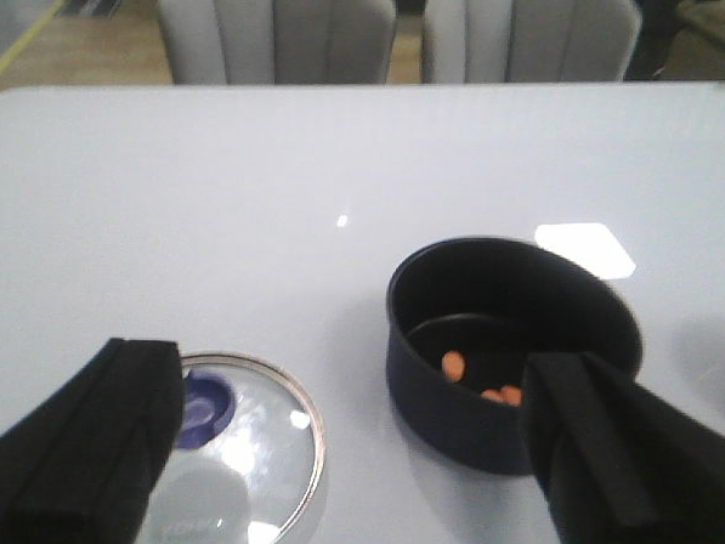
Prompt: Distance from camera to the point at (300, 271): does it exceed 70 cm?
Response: No.

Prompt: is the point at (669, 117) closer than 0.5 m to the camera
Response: No.

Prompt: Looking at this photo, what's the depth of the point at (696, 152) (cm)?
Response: 78.3 cm.

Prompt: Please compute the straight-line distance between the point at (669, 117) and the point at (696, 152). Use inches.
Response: 4.0 in.

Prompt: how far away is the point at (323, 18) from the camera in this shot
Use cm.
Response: 124.1 cm.

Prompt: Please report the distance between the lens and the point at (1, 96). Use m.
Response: 0.778 m.

